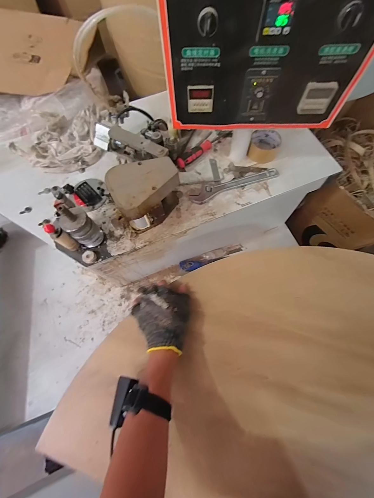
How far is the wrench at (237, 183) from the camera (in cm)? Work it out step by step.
Edges: (189, 199), (274, 168)
Real size across the view ≈ 24.4 cm
Size in the image = √((274 - 189)² + (199 - 168)²) = 90 px
Focal length ≈ 220 px
Depth = focal length · real size / size in the image = 220 · 24.4 / 90 = 59.6 cm
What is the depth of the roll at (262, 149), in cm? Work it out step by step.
Edges: (248, 147), (280, 146)
Real size across the view ≈ 9.0 cm
Size in the image = √((280 - 248)² + (147 - 146)²) = 32 px
Depth = focal length · real size / size in the image = 220 · 9.0 / 32 = 61.9 cm
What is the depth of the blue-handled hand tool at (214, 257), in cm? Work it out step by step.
Edges: (180, 268), (242, 246)
Real size across the view ≈ 23.4 cm
Size in the image = √((242 - 180)² + (268 - 246)²) = 66 px
Depth = focal length · real size / size in the image = 220 · 23.4 / 66 = 78.0 cm
